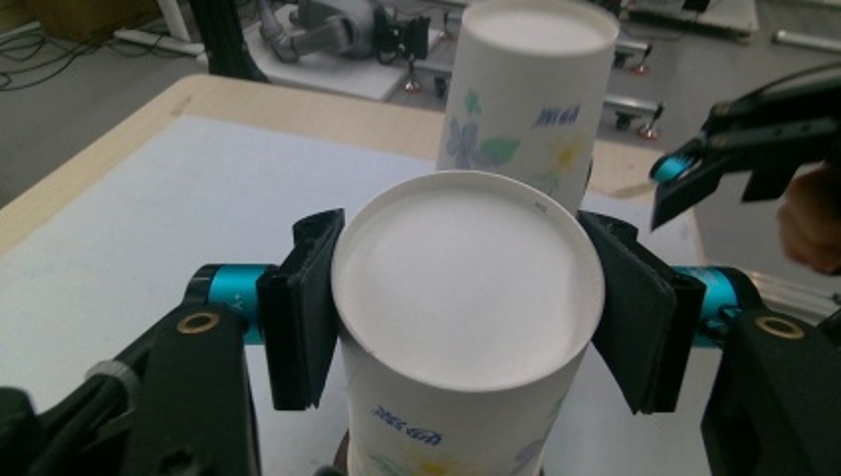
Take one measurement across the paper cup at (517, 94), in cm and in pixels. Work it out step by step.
Actual size ≈ 5.3 cm
Edges: (451, 81), (599, 112)
Size in the image = sqrt((599 - 451)^2 + (112 - 81)^2) = 151 px
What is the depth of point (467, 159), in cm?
16.2
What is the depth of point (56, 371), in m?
0.258
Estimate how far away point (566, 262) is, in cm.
8.9
